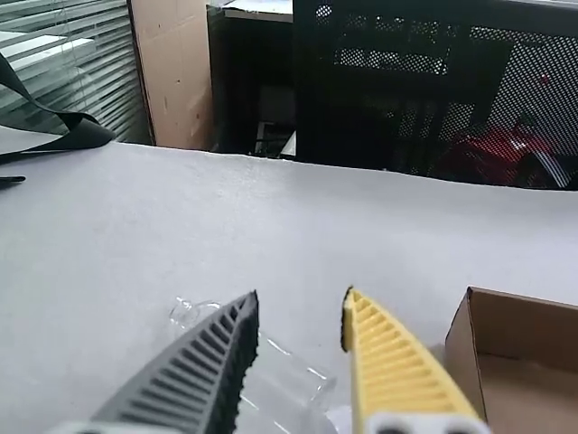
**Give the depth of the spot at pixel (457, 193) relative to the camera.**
~0.444 meters

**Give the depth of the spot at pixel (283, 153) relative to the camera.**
~0.722 meters

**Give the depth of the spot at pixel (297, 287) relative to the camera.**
~0.310 meters

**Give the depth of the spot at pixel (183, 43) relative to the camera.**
~1.050 meters

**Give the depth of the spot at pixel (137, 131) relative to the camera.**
~0.935 meters

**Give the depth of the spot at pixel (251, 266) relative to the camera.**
~0.327 meters

